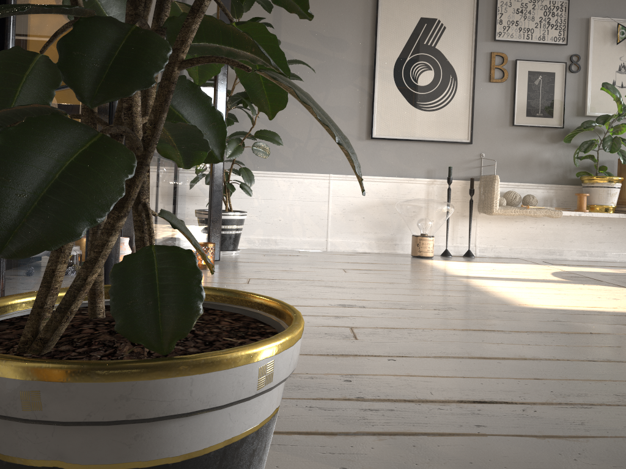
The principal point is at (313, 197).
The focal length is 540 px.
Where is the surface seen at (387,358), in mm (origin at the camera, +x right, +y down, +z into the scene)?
(199, 431, 1449)

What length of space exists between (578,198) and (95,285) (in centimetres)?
416

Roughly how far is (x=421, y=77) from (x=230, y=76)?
58.8 inches

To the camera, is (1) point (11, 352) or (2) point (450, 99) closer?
(1) point (11, 352)

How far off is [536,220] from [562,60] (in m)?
1.31

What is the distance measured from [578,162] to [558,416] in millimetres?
3573

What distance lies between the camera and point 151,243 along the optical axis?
48 centimetres

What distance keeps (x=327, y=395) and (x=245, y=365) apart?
2.49 ft

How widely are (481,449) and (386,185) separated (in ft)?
11.1

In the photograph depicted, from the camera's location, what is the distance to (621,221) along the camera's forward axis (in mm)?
4377

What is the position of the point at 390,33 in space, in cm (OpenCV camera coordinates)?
(61, -128, 422)

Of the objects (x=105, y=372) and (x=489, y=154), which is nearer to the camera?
(x=105, y=372)

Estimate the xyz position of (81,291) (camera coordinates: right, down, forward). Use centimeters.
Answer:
(-21, 9, 49)

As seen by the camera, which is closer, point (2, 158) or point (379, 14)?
point (2, 158)

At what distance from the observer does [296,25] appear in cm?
420

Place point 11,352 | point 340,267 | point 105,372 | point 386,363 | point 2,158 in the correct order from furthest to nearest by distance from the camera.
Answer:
1. point 340,267
2. point 386,363
3. point 11,352
4. point 105,372
5. point 2,158

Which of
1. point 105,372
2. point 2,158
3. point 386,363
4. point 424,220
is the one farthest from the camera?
point 424,220

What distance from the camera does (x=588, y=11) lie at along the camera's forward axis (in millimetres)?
4350

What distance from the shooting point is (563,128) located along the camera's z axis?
4.34 meters

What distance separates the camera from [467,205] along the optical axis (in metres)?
4.30

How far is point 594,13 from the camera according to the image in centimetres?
435

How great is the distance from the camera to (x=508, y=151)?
170 inches

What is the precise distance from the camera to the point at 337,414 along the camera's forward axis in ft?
3.47
